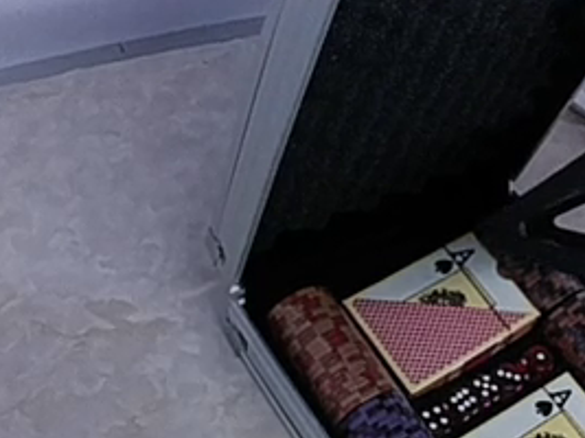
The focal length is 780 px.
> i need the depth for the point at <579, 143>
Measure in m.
0.581 metres
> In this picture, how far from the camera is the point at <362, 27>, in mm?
271 millimetres
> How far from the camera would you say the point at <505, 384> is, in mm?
398 millimetres
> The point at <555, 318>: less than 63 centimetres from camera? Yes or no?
yes
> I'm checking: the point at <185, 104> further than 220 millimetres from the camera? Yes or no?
yes
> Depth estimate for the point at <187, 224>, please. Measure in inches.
18.2 inches
